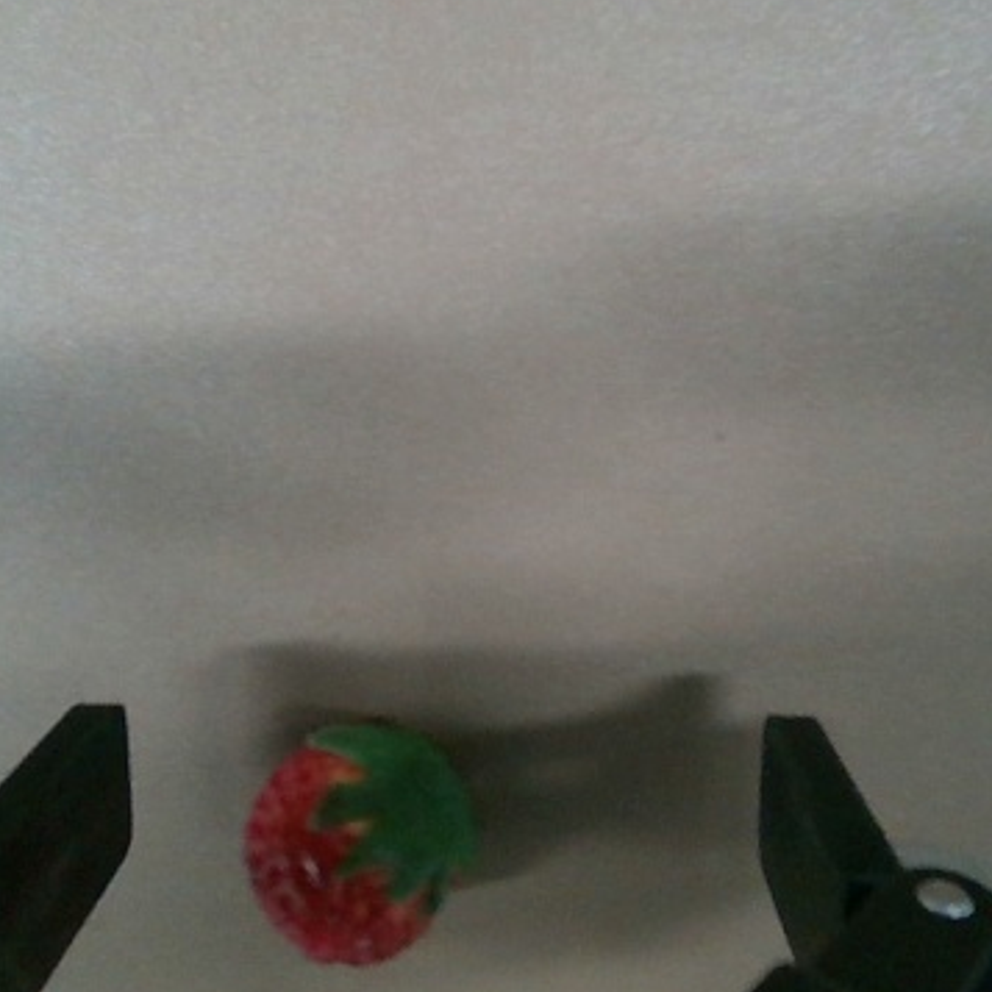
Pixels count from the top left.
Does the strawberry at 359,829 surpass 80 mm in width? No
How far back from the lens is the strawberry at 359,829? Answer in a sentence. That's 148 mm.
